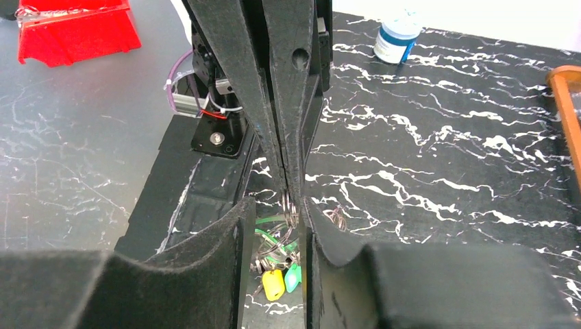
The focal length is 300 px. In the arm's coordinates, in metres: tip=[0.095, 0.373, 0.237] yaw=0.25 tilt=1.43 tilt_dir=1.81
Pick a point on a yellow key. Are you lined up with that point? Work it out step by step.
Yellow key: at (273, 281)
Where the gripper would land if lowered vertically: (272, 279)
Offset right in the image ~ 0.001 m
Offset up in the image ~ -0.001 m
Image right, in the arm's axes = (cos(yaw), sin(yaw)) = (cos(0.25), sin(0.25)) = (0.969, 0.247)
Image up, in the arm's axes = (-sin(yaw), cos(yaw)) = (-0.247, 0.969)
Move = offset right * image right + offset up * image up = 0.001 * (0.969, 0.247) + (-0.001) * (-0.247, 0.969) = (0.001, -0.001) m
Target = tip + move = (0.095, 0.373) + (0.001, -0.001) = (0.096, 0.372) m
Length of the move = sqrt(0.001**2 + (-0.001)**2) = 0.001 m
Lined up (within 0.02 m)? 0.001 < 0.02, so yes
